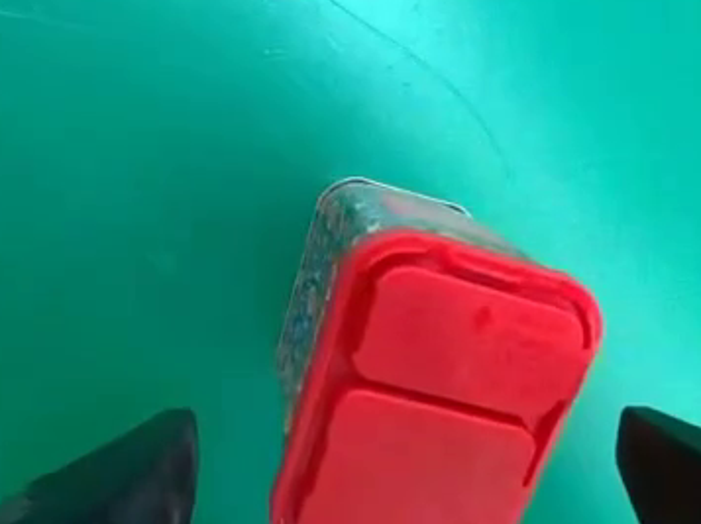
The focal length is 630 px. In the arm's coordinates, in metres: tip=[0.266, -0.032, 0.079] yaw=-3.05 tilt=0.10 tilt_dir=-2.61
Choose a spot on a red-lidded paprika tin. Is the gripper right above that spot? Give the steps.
Red-lidded paprika tin: pixel (431, 407)
Where the gripper would land: (414, 421)
Offset right in the picture ≈ 0.003 m
Offset up in the picture ≈ 0.003 m
Picture right, in the arm's axes = (cos(yaw), sin(yaw)) = (cos(-3.05), sin(-3.05)) = (-0.996, -0.091)
Picture up, in the arm's axes = (-sin(yaw), cos(yaw)) = (0.091, -0.996)
Move = offset right × picture right + offset up × picture up = 0.003 × (-0.996, -0.091) + 0.003 × (0.091, -0.996) = (-0.003, -0.003) m
Goal = tip + move = (0.266, -0.032) + (-0.003, -0.003) = (0.263, -0.035) m
Distance to move = √((-0.003)² + (-0.003)²) = 0.004 m
Lined up (within 0.02 m)? 0.004 < 0.02, so yes
